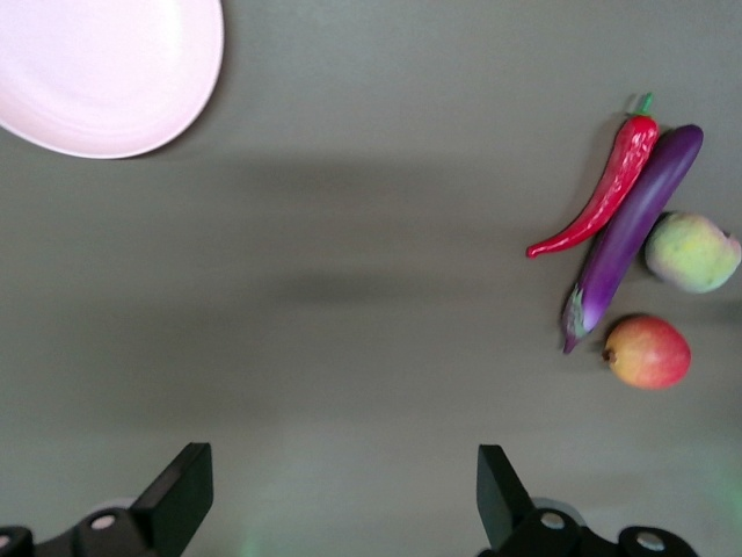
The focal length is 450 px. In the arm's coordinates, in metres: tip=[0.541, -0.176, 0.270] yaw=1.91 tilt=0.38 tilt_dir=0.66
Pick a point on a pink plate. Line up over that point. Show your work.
Pink plate: pixel (107, 78)
Going straight down, the gripper lands at: (324, 223)
Error right in the image ≈ -0.154 m
Error up in the image ≈ 0.124 m
Image right, in the arm's axes = (cos(yaw), sin(yaw)) = (cos(1.91), sin(1.91)) = (-0.333, 0.943)
Image up, in the arm's axes = (-sin(yaw), cos(yaw)) = (-0.943, -0.333)
Move = error right × image right + error up × image up = -0.154 × (-0.333, 0.943) + 0.124 × (-0.943, -0.333) = (-0.066, -0.187) m
Target = tip + move = (0.541, -0.176) + (-0.066, -0.187) = (0.475, -0.363) m
Length of the move = √((-0.066)² + (-0.187)²) = 0.198 m
Lined up before moving (within 0.02 m)? 0.198 ≥ 0.02, so no
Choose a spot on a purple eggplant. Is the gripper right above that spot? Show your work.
Purple eggplant: pixel (619, 243)
Going straight down, the gripper lands at: (324, 223)
Error right in the image ≈ 0.276 m
Error up in the image ≈ -0.025 m
Image right, in the arm's axes = (cos(yaw), sin(yaw)) = (cos(1.91), sin(1.91)) = (-0.333, 0.943)
Image up, in the arm's axes = (-sin(yaw), cos(yaw)) = (-0.943, -0.333)
Move = error right × image right + error up × image up = 0.276 × (-0.333, 0.943) + (-0.025) × (-0.943, -0.333) = (-0.068, 0.269) m
Target = tip + move = (0.541, -0.176) + (-0.068, 0.269) = (0.473, 0.093) m
Length of the move = √((-0.068)² + 0.269²) = 0.277 m
Lined up (within 0.02 m)? 0.277 ≥ 0.02, so no
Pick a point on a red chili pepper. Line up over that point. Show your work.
Red chili pepper: pixel (638, 136)
Going straight down, the gripper lands at: (324, 223)
Error right in the image ≈ 0.278 m
Error up in the image ≈ 0.070 m
Image right, in the arm's axes = (cos(yaw), sin(yaw)) = (cos(1.91), sin(1.91)) = (-0.333, 0.943)
Image up, in the arm's axes = (-sin(yaw), cos(yaw)) = (-0.943, -0.333)
Move = error right × image right + error up × image up = 0.278 × (-0.333, 0.943) + 0.070 × (-0.943, -0.333) = (-0.159, 0.239) m
Target = tip + move = (0.541, -0.176) + (-0.159, 0.239) = (0.382, 0.063) m
Length of the move = √((-0.159)² + 0.239²) = 0.287 m
Lined up before moving (within 0.02 m)? 0.287 ≥ 0.02, so no
